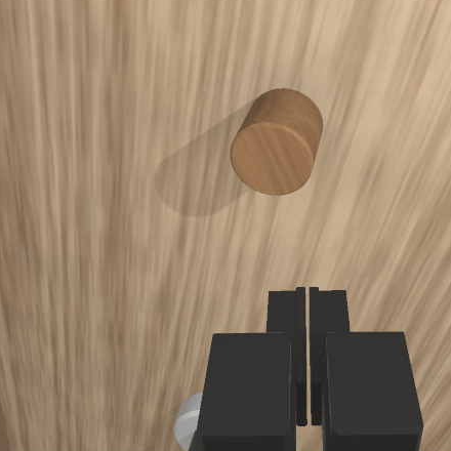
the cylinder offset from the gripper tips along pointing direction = 12.1 centimetres
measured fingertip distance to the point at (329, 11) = 16.2 centimetres
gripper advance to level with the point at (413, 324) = 15.2 centimetres
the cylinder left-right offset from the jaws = Left by 1.2 centimetres
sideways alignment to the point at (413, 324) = Right by 7.4 centimetres
